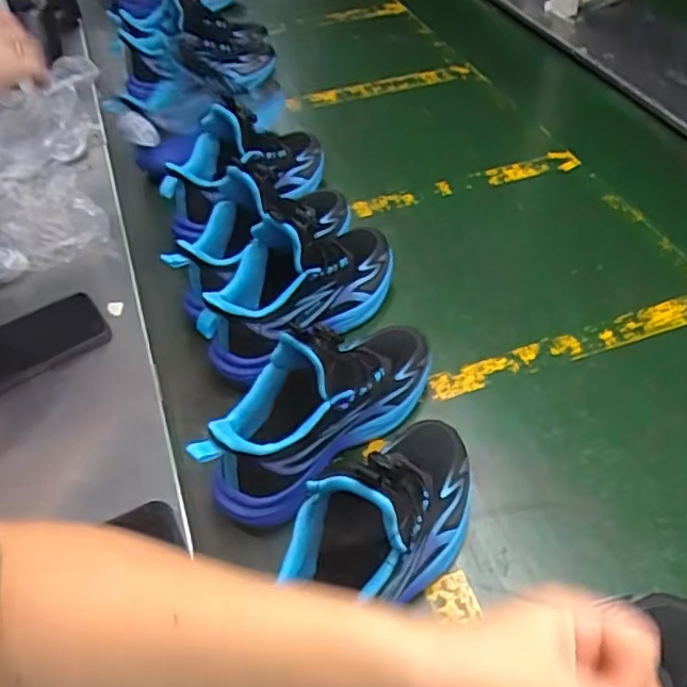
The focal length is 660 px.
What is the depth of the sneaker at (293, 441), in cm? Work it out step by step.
Edge pixels: (215, 503), (418, 330)
Actual span across the view: about 23.2 cm
Span in pixels = sqrt((418 - 215)^2 + (503 - 330)^2) = 267 px
Distance = focal length * actual span / span in pixels = 660 * 23.2 / 267 = 57.3 cm
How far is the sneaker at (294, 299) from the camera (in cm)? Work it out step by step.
Edge pixels: (197, 332), (383, 235)
Actual span across the view: about 21.4 cm
Span in pixels = sqrt((383 - 197)^2 + (332 - 235)^2) = 210 px
Distance = focal length * actual span / span in pixels = 660 * 21.4 / 210 = 67.3 cm
